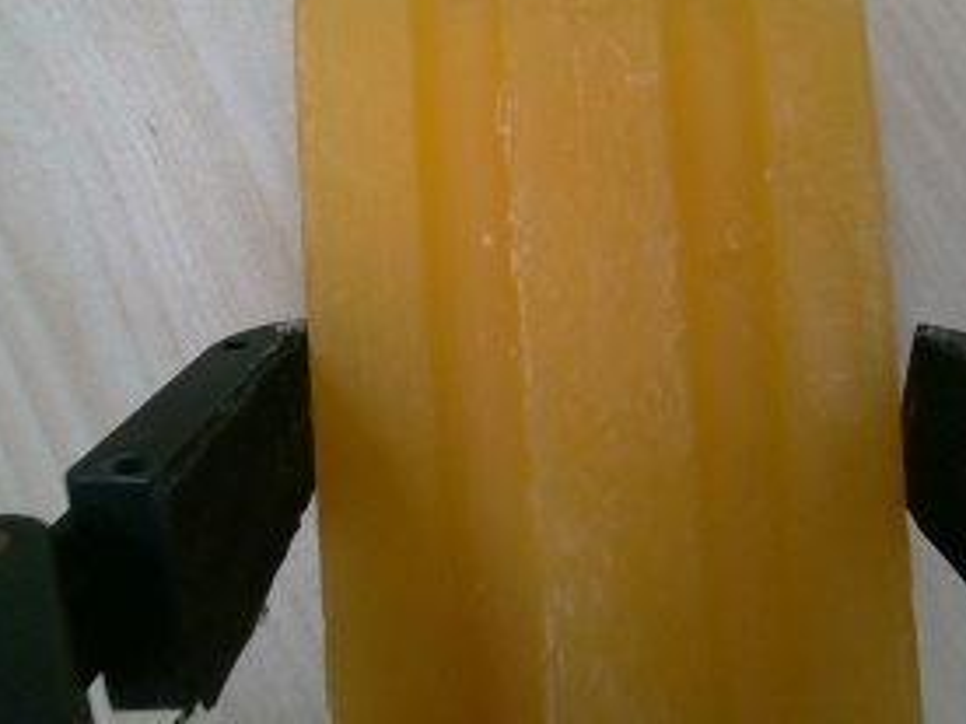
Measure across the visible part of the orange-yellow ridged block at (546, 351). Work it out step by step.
Actual size ≈ 6.2 cm
Edge pixels: (311, 364), (892, 334)
Apparent size = √((892 - 311)² + (364 - 334)²) = 582 px
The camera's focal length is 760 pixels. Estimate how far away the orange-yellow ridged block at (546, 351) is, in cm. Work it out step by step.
Distance from the camera = focal length · actual size / apparent size = 760 · 6.2 / 582 = 8.1 cm
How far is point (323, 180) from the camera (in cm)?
8.1
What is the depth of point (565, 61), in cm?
7.9
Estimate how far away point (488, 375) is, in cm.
7.8
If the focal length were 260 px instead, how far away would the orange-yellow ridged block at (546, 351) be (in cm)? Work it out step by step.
Distance from the camera = focal length · actual size / apparent size = 260 · 6.2 / 582 = 2.8 cm
